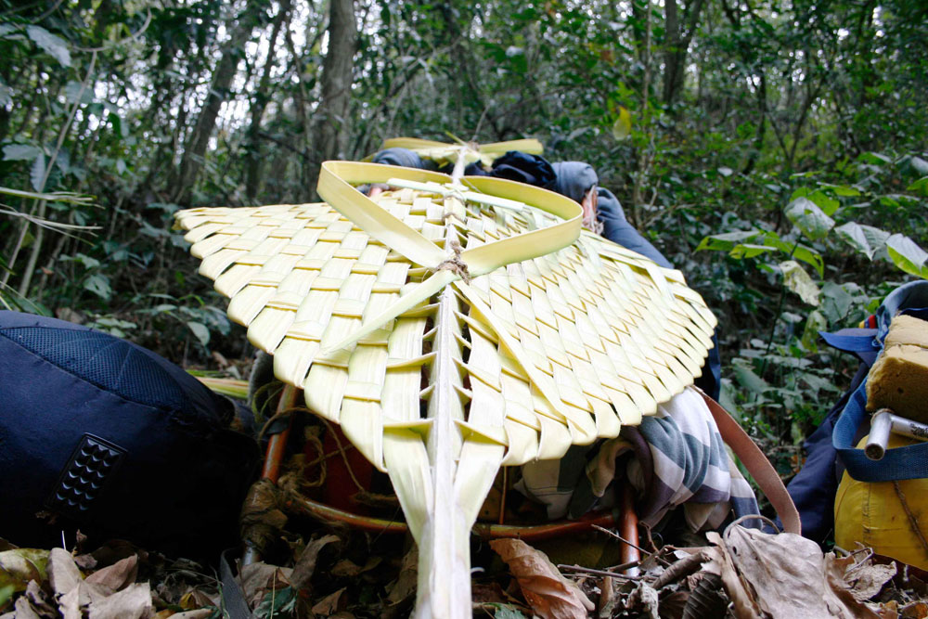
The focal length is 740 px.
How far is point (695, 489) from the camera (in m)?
0.77
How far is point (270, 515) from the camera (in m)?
0.73
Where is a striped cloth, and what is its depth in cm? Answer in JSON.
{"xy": [650, 469], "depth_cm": 74.3}
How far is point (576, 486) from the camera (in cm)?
76.2
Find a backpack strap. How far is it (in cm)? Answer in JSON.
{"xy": [755, 464], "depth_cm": 85.2}
